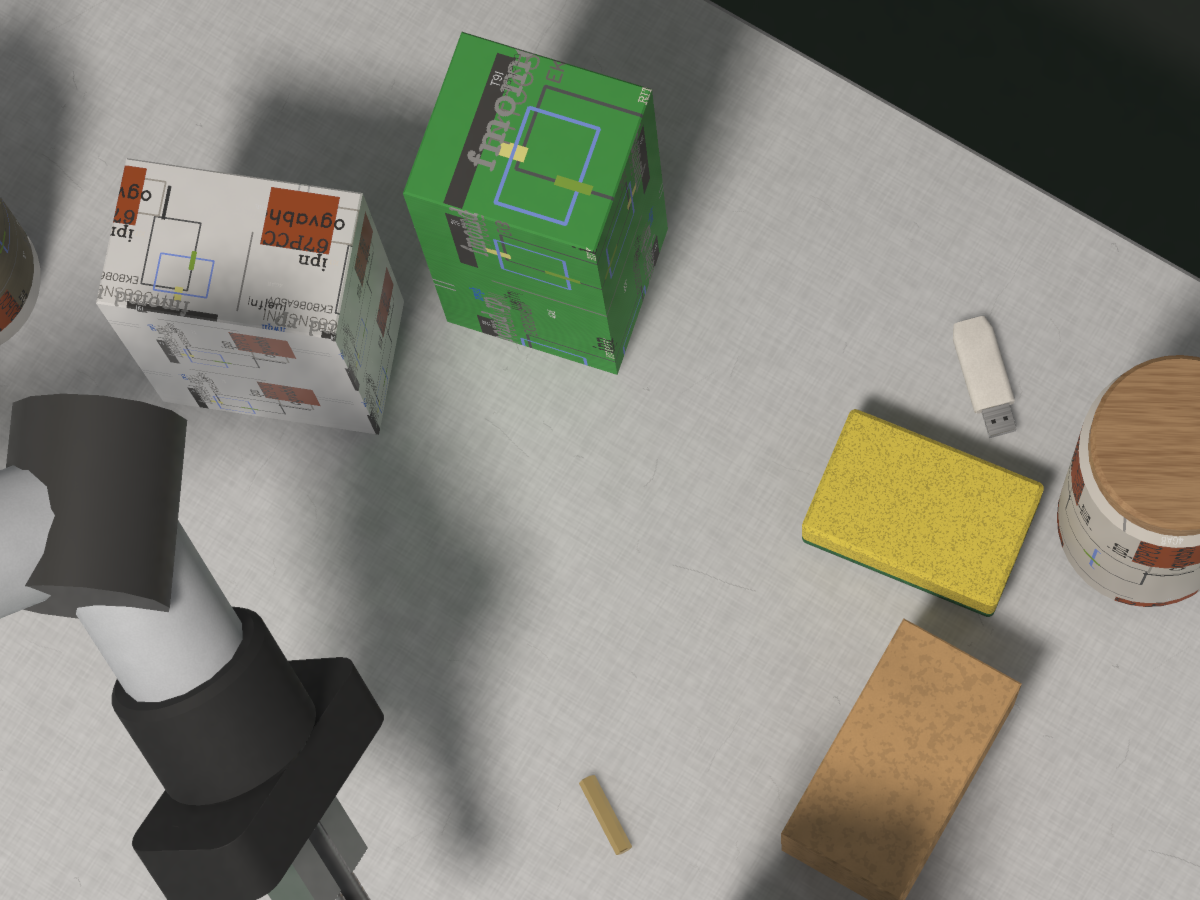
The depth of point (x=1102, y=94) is 1.99 m.
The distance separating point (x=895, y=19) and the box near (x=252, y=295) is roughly 0.75 m.
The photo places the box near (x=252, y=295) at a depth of 1.42 m.
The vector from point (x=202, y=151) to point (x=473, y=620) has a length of 0.24 m.
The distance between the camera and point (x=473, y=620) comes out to 1.55 m.
